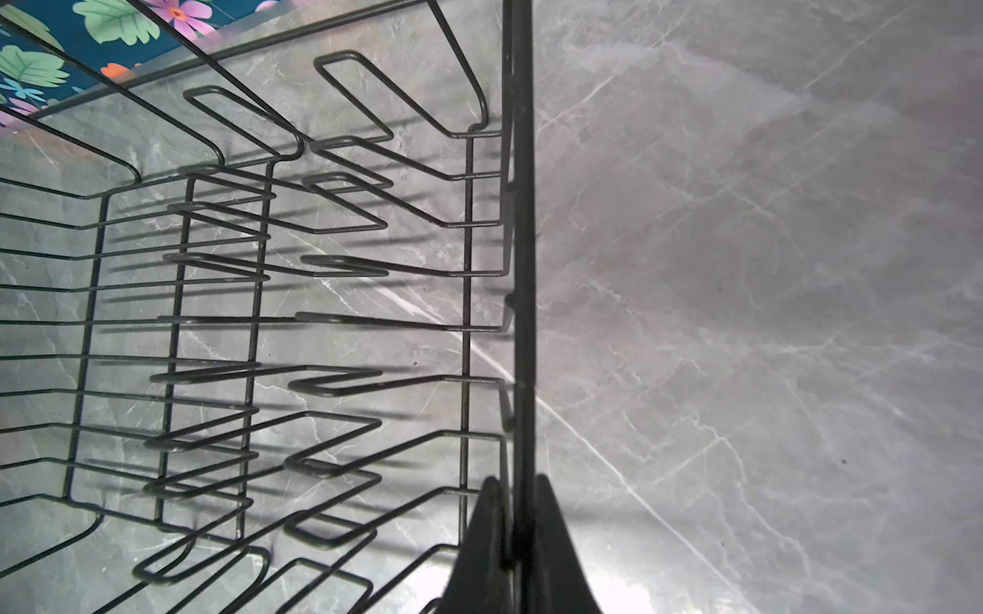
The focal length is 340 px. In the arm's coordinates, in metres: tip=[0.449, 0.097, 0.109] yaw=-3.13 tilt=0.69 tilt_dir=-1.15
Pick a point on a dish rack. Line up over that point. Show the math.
Dish rack: at (516, 570)
Where the gripper would land: (565, 425)
Gap right in the picture ≈ 0.007 m (measured parallel to the ground, though from here the point appears left of the landing spot)
Gap up in the picture ≈ -0.007 m
Picture right, in the arm's axes = (cos(yaw), sin(yaw)) = (cos(-3.13), sin(-3.13)) = (-1.000, -0.012)
Picture up, in the arm's axes = (-sin(yaw), cos(yaw)) = (0.012, -1.000)
Move = gap right · picture right + gap up · picture up = 0.007 · (-1.000, -0.012) + (-0.007) · (0.012, -1.000) = (-0.007, 0.007) m
Goal = tip + move = (0.449, 0.097) + (-0.007, 0.007) = (0.442, 0.104) m
Distance to move = √((-0.007)² + 0.007²) = 0.010 m
Already lined up (within 0.02 m)? 0.010 < 0.02, so yes
